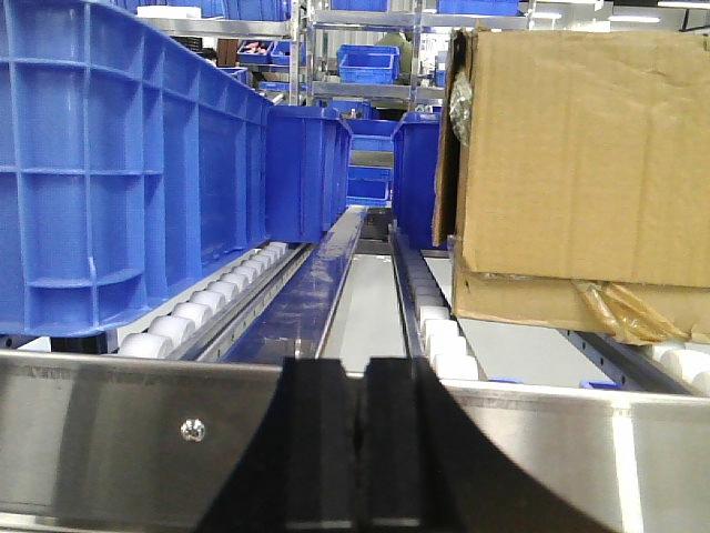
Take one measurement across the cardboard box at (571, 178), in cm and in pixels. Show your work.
Actual size ≈ 18.7 cm
Edges: (571, 32), (571, 328)
Size in the image = 328 − 32 = 296 px
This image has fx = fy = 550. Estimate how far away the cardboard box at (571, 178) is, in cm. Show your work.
Distance from the camera = focal length × actual size ÷ size in the image = 550 × 18.7 ÷ 296 = 34.7 cm
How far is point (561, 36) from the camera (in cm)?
33.9
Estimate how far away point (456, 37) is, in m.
0.373
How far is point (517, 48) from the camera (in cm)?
34.2
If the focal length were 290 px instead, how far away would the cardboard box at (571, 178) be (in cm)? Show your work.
Distance from the camera = focal length × actual size ÷ size in the image = 290 × 18.7 ÷ 296 = 18.3 cm
